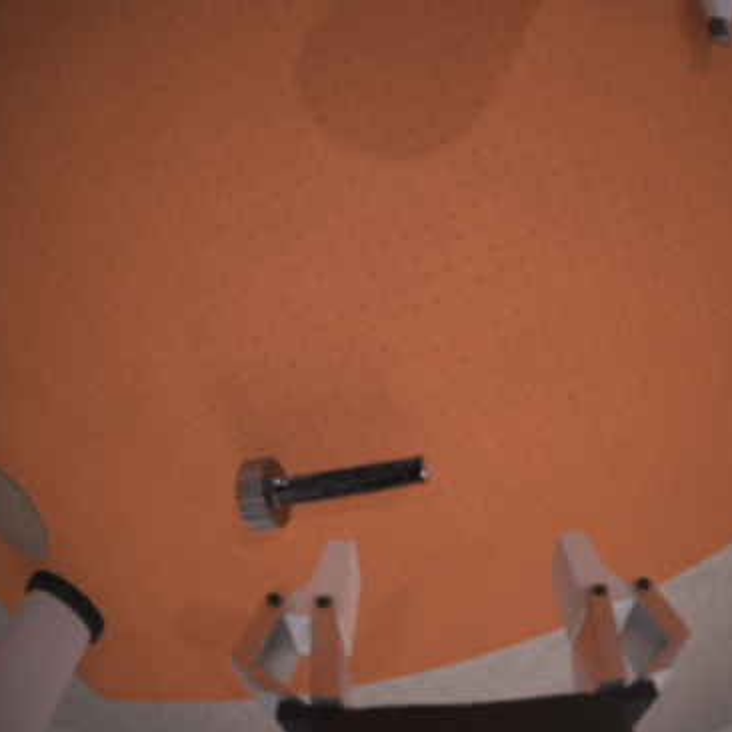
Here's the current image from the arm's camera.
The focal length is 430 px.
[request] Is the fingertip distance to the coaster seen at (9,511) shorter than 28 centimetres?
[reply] nope
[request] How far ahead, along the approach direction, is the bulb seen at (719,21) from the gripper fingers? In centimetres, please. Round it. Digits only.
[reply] 8
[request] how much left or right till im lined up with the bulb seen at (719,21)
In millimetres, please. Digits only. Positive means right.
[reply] 140
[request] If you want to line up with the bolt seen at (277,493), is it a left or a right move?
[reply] left
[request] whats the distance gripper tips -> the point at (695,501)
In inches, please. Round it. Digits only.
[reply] 8
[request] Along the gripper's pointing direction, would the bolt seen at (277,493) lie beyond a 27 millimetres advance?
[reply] yep
